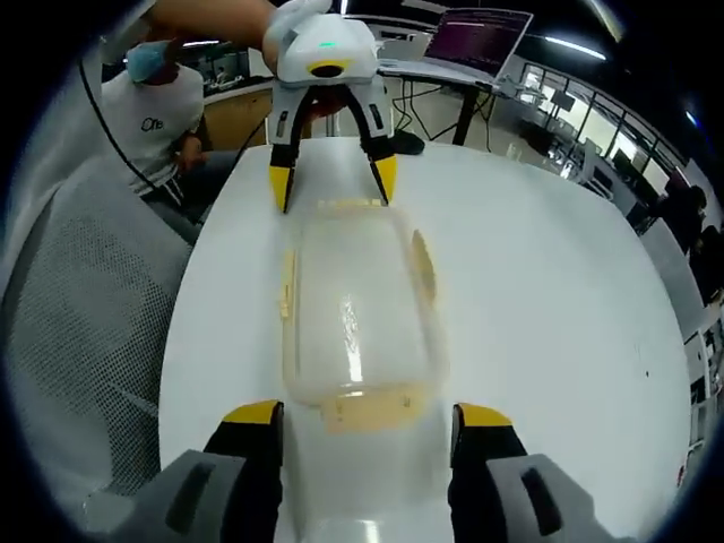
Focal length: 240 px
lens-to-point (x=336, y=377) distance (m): 0.151
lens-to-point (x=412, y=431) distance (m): 0.133
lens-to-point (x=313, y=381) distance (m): 0.149
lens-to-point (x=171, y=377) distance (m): 0.135
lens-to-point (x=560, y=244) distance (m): 0.251
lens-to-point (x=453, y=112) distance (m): 2.558
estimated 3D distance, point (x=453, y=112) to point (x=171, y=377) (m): 3.815
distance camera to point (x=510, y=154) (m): 2.260
